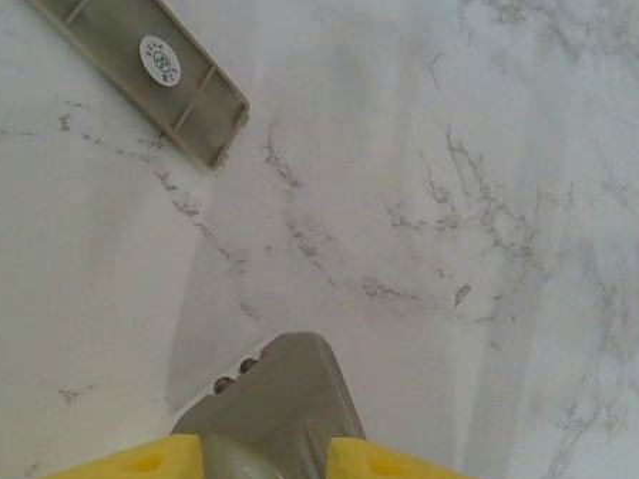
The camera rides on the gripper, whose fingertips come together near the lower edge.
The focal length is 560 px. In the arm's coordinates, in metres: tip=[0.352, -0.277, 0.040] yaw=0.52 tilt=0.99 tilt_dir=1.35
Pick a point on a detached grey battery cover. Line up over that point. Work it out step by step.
Detached grey battery cover: at (97, 2)
Going straight down, the gripper lands at: (229, 458)
Error right in the picture ≈ -0.023 m
Error up in the picture ≈ 0.089 m
Picture right, in the arm's axes = (cos(yaw), sin(yaw)) = (cos(0.52), sin(0.52)) = (0.868, 0.497)
Picture up, in the arm's axes = (-sin(yaw), cos(yaw)) = (-0.497, 0.868)
Move = error right × picture right + error up × picture up = -0.023 × (0.868, 0.497) + 0.089 × (-0.497, 0.868) = (-0.064, 0.066) m
Target = tip + move = (0.352, -0.277) + (-0.064, 0.066) = (0.288, -0.211) m
Length of the move = √((-0.064)² + 0.066²) = 0.092 m
Lined up before moving (within 0.02 m)? 0.092 ≥ 0.02, so no
